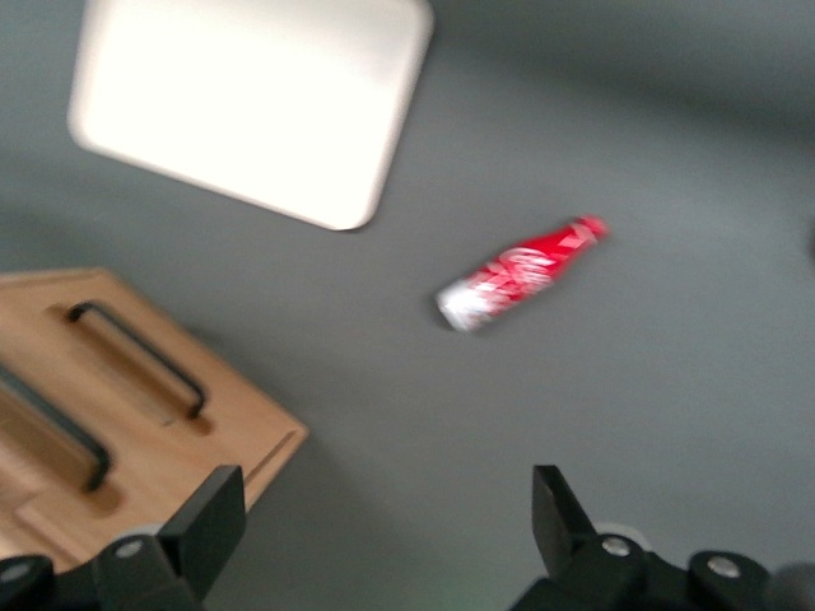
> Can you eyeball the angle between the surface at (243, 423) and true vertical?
1°.
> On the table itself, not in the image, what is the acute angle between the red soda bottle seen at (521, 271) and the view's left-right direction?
33°.
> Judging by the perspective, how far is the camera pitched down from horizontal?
79°.
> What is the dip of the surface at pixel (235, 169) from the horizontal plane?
1°.
